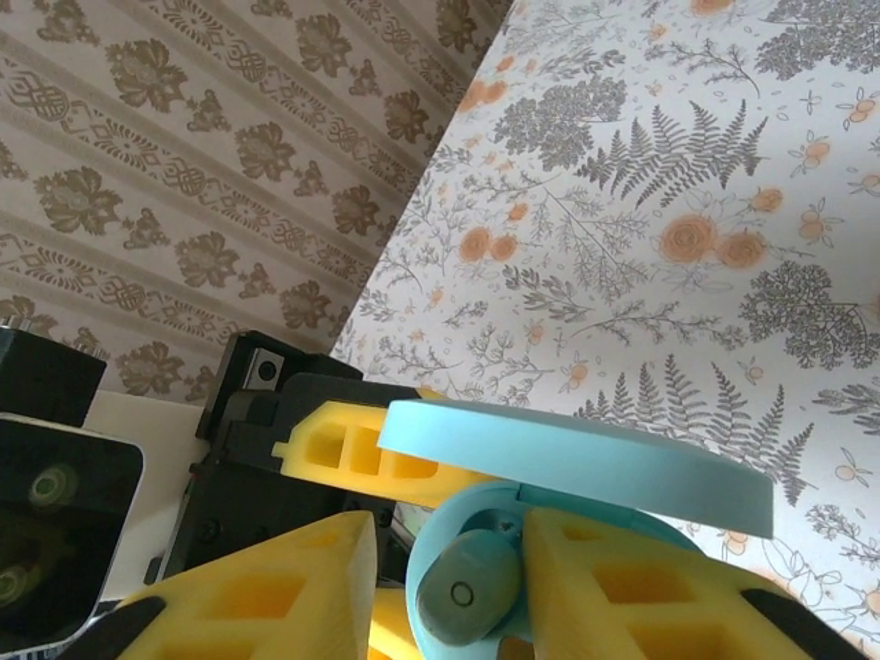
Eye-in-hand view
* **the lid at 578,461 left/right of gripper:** right
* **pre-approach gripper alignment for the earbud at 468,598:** right 0.3 cm and down 0.3 cm
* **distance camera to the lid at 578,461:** 6.6 cm
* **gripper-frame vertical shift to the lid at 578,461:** up 2.9 cm
